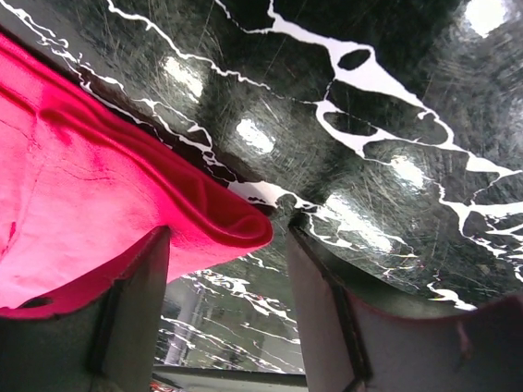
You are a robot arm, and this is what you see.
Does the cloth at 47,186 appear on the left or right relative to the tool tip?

left

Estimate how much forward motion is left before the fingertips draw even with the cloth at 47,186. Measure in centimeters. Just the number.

1.5

